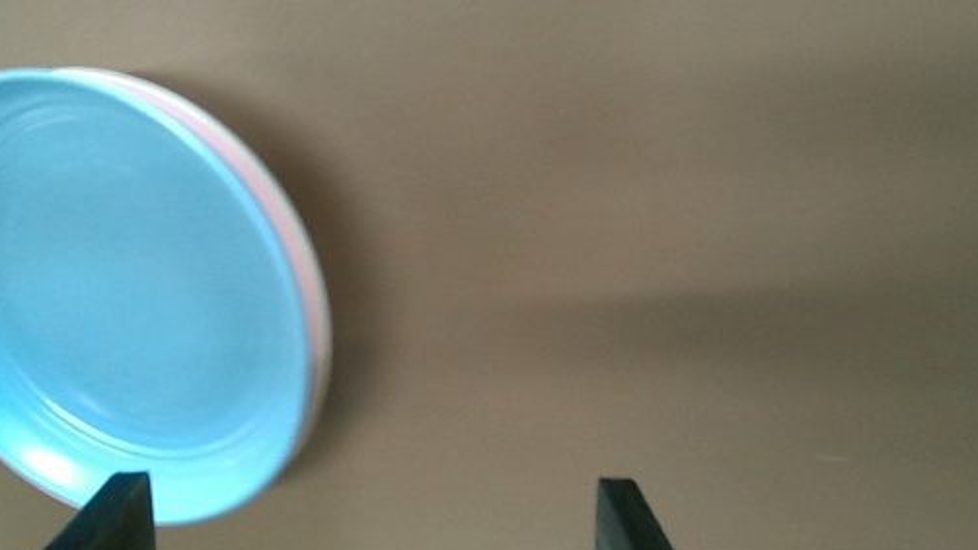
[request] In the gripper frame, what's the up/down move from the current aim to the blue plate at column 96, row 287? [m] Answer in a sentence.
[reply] The blue plate is 0.013 m up.
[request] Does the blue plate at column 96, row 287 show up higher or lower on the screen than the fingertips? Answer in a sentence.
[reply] The blue plate at column 96, row 287 is higher in the 2D image.
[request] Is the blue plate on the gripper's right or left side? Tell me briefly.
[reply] Left, judging by the image.
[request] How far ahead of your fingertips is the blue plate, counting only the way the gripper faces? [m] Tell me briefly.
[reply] Approximately 0.162 m.
